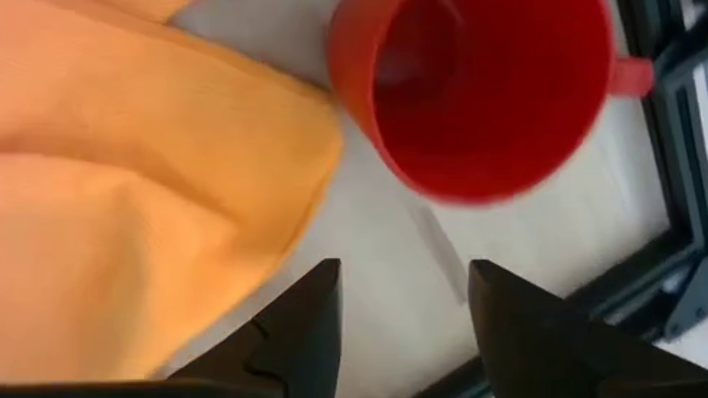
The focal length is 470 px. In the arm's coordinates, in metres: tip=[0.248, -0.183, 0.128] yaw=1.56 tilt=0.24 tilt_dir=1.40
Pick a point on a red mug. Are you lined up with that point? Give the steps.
Red mug: pixel (476, 64)
Where the gripper would land: (334, 138)
Error right in the picture ≈ 0.068 m
Error up in the picture ≈ 0.034 m
Picture right, in the arm's axes = (cos(yaw), sin(yaw)) = (cos(1.56), sin(1.56)) = (0.011, 1.000)
Picture up, in the arm's axes = (-sin(yaw), cos(yaw)) = (-1.000, 0.011)
Move = error right × picture right + error up × picture up = 0.068 × (0.011, 1.000) + 0.034 × (-1.000, 0.011) = (-0.033, 0.068) m
Target = tip + move = (0.248, -0.183) + (-0.033, 0.068) = (0.215, -0.115) m
Length of the move = √((-0.033)² + 0.068²) = 0.076 m
Lined up (within 0.02 m)? 0.076 ≥ 0.02, so no
